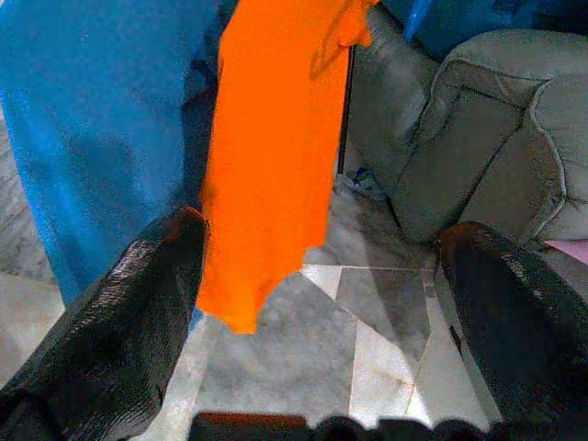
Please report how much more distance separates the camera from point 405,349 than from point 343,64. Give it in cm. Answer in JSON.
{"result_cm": 31.6}
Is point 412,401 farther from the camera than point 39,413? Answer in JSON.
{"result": true}
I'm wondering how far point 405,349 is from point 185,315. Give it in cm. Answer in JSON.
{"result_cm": 86.8}
